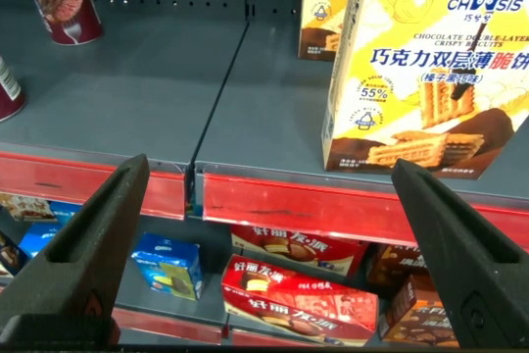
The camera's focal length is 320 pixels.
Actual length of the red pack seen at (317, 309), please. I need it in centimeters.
24.1
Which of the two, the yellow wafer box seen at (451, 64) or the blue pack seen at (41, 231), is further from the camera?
blue pack
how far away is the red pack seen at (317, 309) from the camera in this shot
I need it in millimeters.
491
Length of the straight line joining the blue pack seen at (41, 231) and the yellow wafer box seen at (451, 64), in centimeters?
62.3
